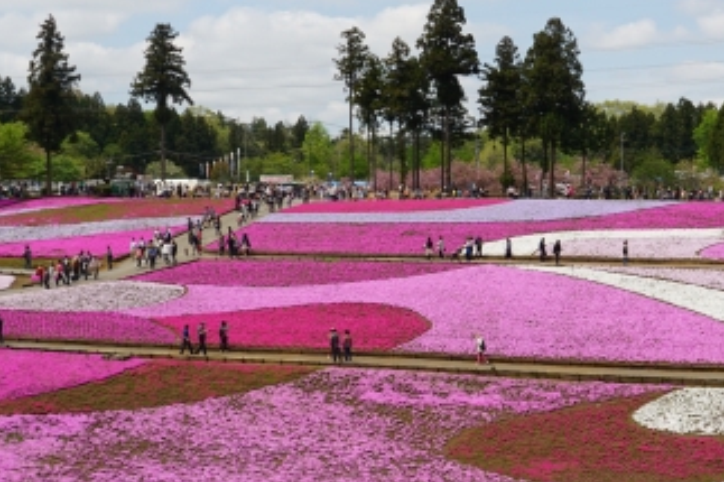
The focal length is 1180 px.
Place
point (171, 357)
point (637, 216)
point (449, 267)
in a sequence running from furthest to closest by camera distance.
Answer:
point (637, 216)
point (449, 267)
point (171, 357)

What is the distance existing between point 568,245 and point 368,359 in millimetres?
25903

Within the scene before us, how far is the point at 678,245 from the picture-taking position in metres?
66.7

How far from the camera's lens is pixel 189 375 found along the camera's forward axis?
1717 inches

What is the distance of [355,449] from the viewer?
36147 mm

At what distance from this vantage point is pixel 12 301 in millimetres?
57042

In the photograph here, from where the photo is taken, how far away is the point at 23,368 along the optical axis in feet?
145

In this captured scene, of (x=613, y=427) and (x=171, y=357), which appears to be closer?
(x=613, y=427)

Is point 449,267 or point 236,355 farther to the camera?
point 449,267

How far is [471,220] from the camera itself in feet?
258

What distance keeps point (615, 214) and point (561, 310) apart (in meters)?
28.1

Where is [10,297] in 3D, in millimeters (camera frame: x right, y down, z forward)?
(-17136, 2727, 59030)

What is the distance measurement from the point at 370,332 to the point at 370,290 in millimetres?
7721

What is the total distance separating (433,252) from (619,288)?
15017mm

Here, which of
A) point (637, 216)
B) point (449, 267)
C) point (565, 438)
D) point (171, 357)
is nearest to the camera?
point (565, 438)

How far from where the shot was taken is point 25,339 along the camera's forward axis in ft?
164

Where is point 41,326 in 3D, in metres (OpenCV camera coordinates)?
(-13.57, 3.61, 51.25)

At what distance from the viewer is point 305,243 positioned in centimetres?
7306

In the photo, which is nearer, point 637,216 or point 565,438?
point 565,438

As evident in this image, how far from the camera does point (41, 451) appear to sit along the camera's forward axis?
1420 inches

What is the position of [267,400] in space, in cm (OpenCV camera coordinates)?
(-321, 547, 4101)

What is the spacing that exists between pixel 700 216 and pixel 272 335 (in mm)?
36743

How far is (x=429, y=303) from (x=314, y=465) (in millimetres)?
20011
